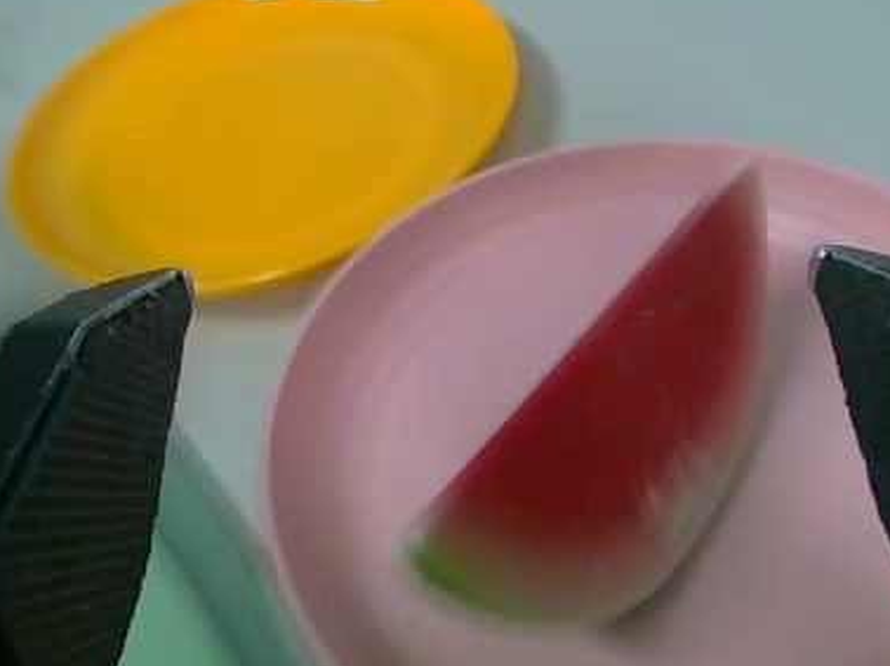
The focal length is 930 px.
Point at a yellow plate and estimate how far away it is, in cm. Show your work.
Position in the image: (264, 121)
Edges: (12, 211), (512, 45)
Size in the image = √((512 − 12)² + (211 − 45)²) = 527 px
Real size ≈ 19.3 cm
Distance from the camera = focal length × real size ÷ size in the image = 930 × 19.3 ÷ 527 = 34.1 cm
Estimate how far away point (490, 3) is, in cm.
40.3
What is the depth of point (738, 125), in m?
0.32
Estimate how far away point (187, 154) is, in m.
0.36
